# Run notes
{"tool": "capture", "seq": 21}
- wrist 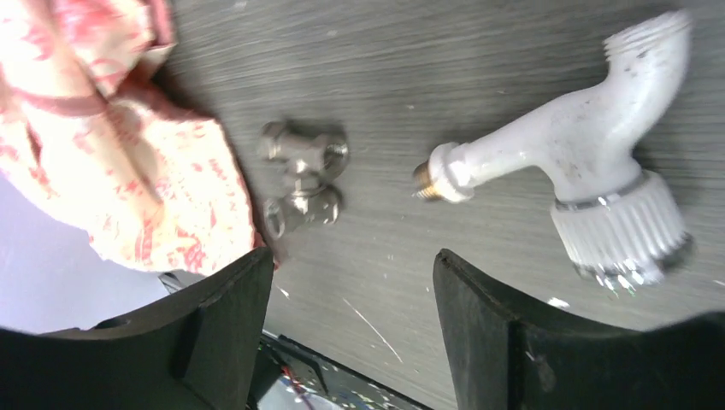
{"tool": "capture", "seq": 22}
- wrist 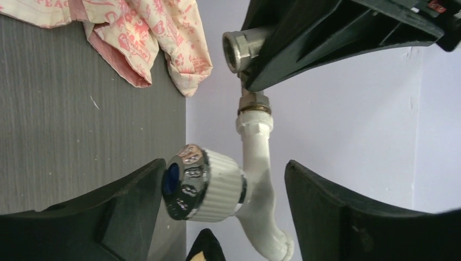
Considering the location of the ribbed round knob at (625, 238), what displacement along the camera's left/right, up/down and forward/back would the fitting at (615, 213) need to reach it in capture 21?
3mm right; 9mm down; 0mm back
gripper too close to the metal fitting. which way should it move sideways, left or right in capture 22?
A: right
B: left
B
